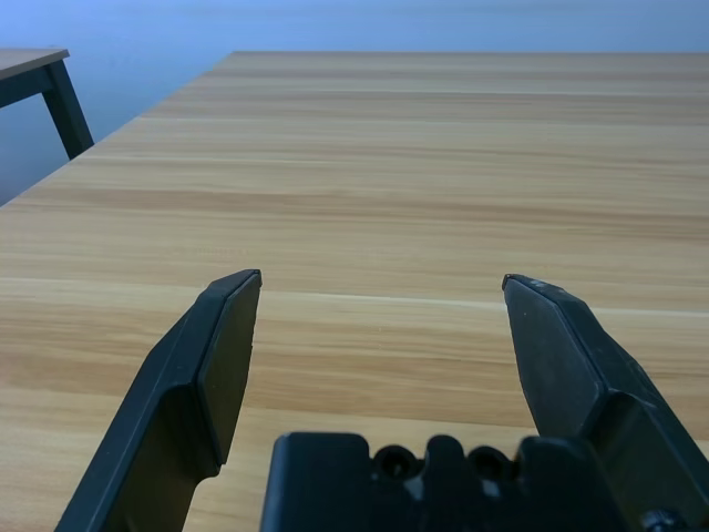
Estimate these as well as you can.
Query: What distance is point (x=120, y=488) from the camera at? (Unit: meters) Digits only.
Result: 0.061
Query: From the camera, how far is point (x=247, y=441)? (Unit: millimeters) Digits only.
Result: 206
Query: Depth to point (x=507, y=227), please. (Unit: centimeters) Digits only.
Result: 36.1
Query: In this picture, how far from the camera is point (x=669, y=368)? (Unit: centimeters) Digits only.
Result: 23.6
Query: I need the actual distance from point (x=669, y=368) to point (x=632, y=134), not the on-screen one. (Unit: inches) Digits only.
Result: 15.5
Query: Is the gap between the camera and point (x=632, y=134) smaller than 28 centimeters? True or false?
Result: false
